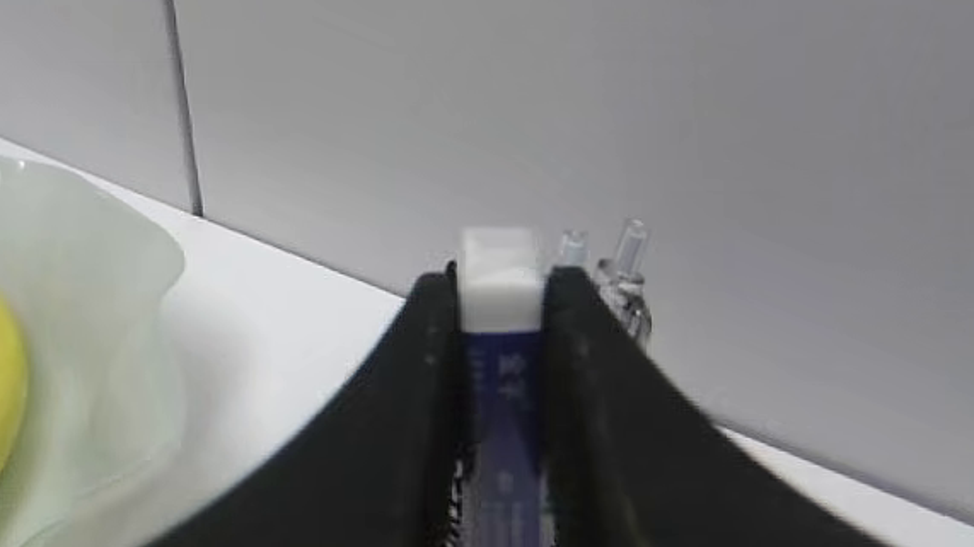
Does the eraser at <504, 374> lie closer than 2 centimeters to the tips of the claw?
yes
